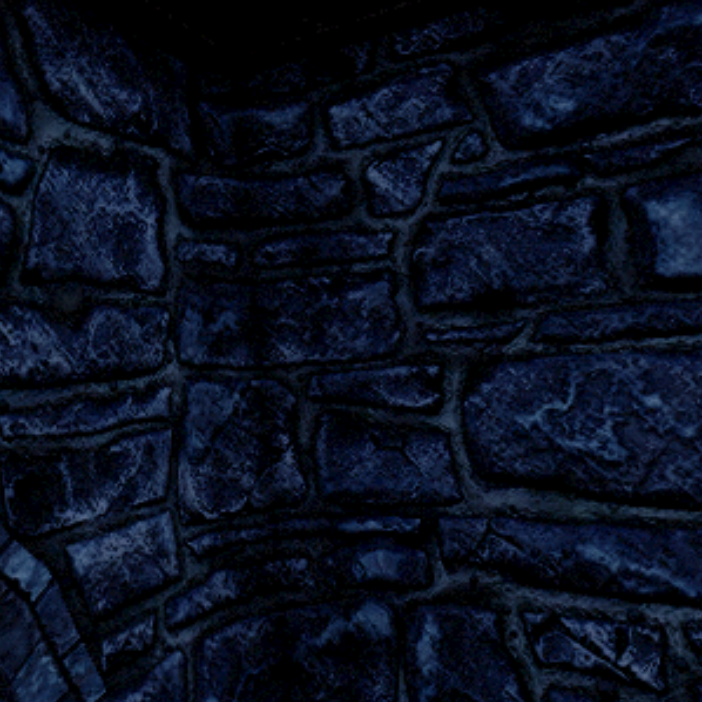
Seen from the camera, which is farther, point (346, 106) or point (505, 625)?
point (346, 106)

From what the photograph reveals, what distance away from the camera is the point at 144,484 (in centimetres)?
305

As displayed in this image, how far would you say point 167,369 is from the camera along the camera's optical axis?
3260 mm

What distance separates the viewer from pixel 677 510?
3196 millimetres

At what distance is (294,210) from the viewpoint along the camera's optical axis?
379 cm

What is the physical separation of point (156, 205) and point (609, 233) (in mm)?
1958

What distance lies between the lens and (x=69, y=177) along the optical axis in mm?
2772

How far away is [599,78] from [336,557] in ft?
8.21

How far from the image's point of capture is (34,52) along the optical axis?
2644mm

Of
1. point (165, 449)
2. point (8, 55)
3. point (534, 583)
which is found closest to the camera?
point (8, 55)

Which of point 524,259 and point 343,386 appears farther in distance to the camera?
point 343,386

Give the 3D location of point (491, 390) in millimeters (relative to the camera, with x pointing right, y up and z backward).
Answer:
(613, -168, -3461)

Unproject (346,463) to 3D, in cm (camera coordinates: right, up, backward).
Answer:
(-4, -54, -374)

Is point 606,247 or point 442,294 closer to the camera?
point 606,247

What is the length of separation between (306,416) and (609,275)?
1545 mm

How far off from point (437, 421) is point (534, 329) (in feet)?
1.98

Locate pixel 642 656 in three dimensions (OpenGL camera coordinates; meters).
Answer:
(1.16, -1.23, -3.26)

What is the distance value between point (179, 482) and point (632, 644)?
1995 mm

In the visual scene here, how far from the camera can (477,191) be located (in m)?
3.46

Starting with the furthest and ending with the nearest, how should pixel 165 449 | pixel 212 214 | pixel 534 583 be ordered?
pixel 212 214 > pixel 534 583 > pixel 165 449

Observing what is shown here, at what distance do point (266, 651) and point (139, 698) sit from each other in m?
0.87

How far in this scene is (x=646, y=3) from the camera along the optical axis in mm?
3175

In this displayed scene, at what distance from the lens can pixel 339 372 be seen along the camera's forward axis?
147 inches
